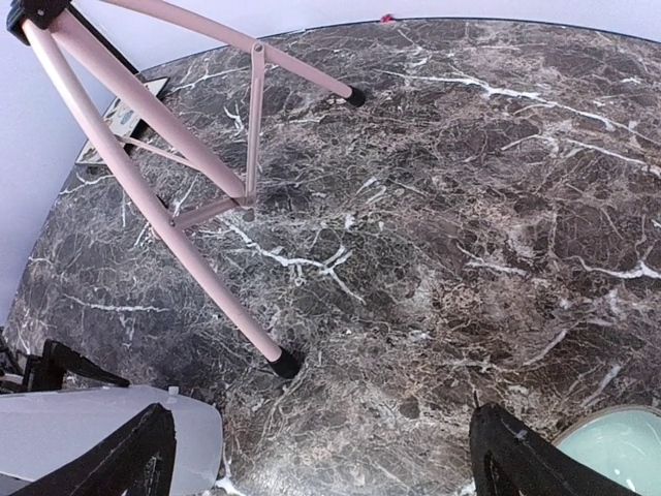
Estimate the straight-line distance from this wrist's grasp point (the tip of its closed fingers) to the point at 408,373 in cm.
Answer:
17.4

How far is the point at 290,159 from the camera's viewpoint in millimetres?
382

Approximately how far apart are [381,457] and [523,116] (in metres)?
0.33

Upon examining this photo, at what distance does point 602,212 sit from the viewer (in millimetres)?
230

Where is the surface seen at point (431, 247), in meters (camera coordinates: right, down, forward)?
(0.091, -0.001, 0.282)

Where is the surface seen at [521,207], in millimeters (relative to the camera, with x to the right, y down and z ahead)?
(168, -35, 263)

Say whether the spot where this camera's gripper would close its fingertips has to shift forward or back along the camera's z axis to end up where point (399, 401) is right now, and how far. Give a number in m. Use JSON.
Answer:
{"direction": "forward", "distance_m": 0.149}

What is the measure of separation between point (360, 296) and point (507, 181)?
163 mm

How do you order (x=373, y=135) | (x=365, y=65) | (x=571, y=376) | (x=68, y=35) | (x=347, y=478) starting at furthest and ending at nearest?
(x=365, y=65)
(x=373, y=135)
(x=347, y=478)
(x=571, y=376)
(x=68, y=35)

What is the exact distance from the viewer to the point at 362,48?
42.2 centimetres

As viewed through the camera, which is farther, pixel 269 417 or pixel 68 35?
pixel 269 417

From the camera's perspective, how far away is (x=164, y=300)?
14.75 inches

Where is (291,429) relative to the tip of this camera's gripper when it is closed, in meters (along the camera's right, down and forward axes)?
(-0.024, 0.096, 0.170)

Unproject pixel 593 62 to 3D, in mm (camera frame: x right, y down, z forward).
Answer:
(310, -212, 280)

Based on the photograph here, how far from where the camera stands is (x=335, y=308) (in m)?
0.29

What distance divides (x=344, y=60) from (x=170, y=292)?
0.36m

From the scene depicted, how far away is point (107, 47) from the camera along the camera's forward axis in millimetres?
677

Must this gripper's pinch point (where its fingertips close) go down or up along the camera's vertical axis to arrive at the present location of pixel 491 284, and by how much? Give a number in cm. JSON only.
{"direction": "up", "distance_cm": 2.4}

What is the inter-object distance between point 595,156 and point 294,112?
1.111 ft

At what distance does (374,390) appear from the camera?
254 millimetres

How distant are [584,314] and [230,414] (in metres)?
0.31

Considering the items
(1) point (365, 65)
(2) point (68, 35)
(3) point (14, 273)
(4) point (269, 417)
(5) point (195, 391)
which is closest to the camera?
(2) point (68, 35)

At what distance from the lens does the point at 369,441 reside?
238mm

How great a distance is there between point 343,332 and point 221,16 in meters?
0.59

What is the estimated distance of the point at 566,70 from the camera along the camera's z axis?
29.1 centimetres

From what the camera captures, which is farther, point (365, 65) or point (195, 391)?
point (365, 65)

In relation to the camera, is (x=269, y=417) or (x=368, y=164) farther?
(x=368, y=164)
